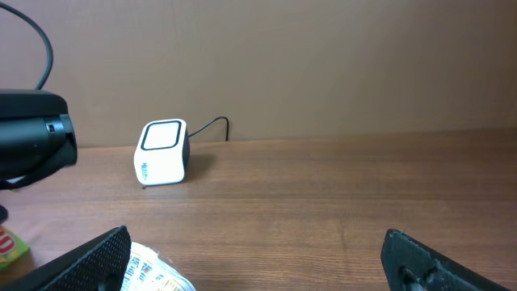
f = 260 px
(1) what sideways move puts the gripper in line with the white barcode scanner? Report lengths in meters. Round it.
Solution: 0.17 left
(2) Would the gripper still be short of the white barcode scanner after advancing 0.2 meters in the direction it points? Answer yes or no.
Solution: Yes.
